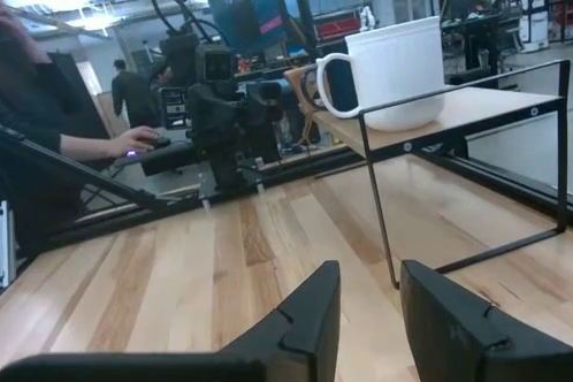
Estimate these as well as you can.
The fingertips will meet the white mug at <395, 52> after a gripper-frame move of 1.6 inches to the right, 2.7 inches up and 9.8 inches forward.
